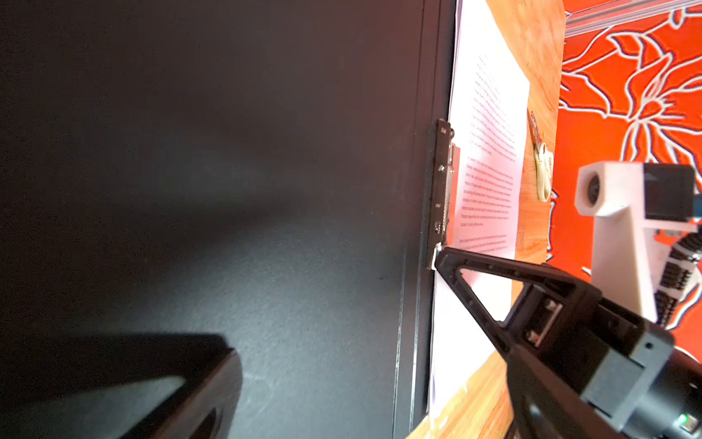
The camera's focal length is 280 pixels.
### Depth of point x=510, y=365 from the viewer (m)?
It's roughly 0.093 m from the lens.

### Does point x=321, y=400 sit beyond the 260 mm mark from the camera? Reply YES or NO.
NO.

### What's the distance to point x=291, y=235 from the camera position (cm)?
Roughly 11.2 cm from the viewpoint.

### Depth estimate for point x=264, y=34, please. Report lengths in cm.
I'd estimate 9.4 cm.

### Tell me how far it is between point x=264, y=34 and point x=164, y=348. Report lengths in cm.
Around 9.7 cm.

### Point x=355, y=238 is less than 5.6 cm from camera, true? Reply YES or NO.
NO.

